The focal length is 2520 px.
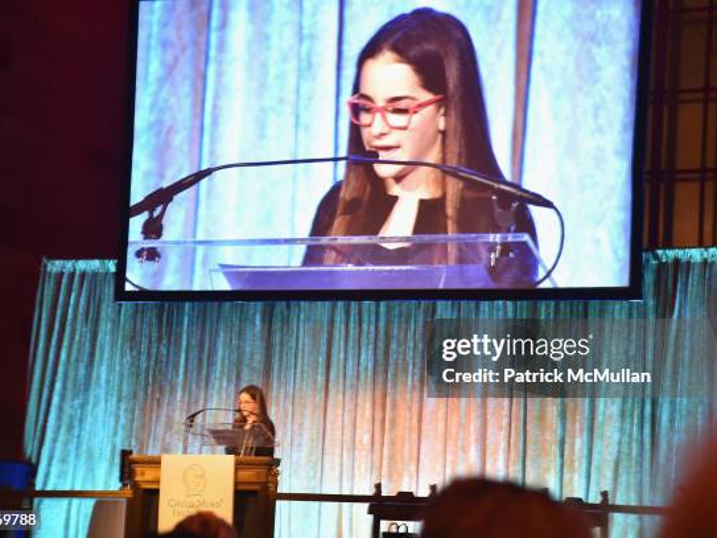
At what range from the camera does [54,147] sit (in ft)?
63.9

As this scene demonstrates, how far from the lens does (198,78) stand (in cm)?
1775

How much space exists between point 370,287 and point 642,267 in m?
1.84

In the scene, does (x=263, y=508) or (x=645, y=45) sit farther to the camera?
(x=645, y=45)

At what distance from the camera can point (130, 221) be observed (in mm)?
17263

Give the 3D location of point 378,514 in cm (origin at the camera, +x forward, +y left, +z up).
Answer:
(1397, -11, -136)

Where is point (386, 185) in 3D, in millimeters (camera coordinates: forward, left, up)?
(16672, -184, 551)

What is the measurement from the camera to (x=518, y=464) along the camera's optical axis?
679 inches

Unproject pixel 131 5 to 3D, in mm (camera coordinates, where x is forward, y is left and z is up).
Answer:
(17747, 1601, 1852)

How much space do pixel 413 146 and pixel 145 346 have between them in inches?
135

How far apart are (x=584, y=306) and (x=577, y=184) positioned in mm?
1635

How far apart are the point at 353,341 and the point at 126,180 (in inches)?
84.5

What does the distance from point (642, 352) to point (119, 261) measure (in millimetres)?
3601

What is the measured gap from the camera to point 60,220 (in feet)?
64.3

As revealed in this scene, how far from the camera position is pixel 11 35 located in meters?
18.7

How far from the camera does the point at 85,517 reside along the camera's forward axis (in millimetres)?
18637

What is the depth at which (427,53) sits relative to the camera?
1675 centimetres

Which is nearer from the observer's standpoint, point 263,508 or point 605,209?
point 263,508

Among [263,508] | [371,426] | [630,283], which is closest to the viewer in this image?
[263,508]

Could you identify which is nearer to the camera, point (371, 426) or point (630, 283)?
point (630, 283)

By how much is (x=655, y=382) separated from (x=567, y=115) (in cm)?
194

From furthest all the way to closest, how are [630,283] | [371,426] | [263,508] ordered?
[371,426] > [630,283] > [263,508]

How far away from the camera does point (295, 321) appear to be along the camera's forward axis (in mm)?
18640
